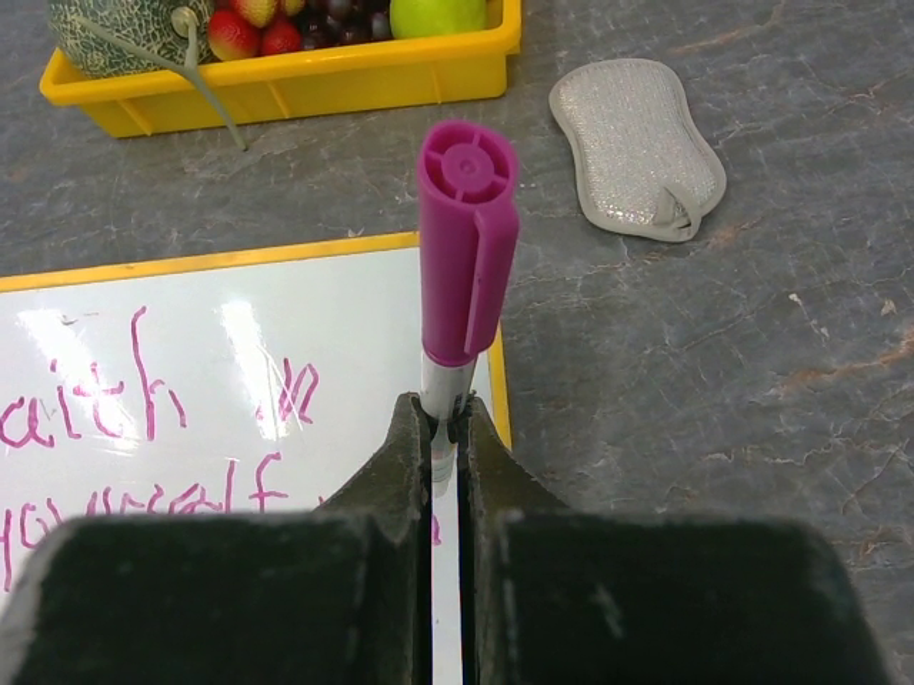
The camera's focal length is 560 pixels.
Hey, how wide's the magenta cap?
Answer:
About 0.013 m, judging by the image.
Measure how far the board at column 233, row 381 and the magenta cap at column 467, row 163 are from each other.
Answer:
Looks like 0.183 m.
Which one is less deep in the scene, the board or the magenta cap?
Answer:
The magenta cap is closer.
